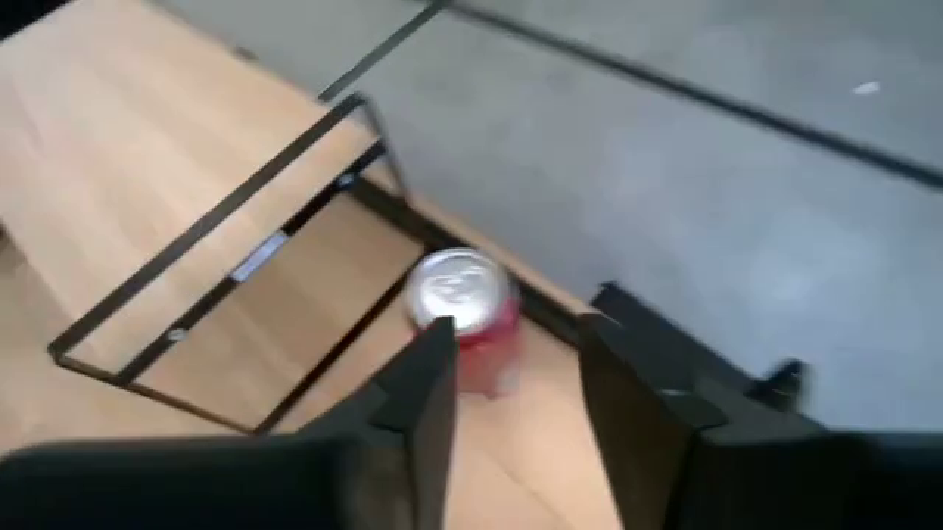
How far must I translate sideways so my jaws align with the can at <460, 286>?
Left 0.016m.
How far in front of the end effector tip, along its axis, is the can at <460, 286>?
0.148m.
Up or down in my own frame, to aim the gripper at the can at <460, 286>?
Down.
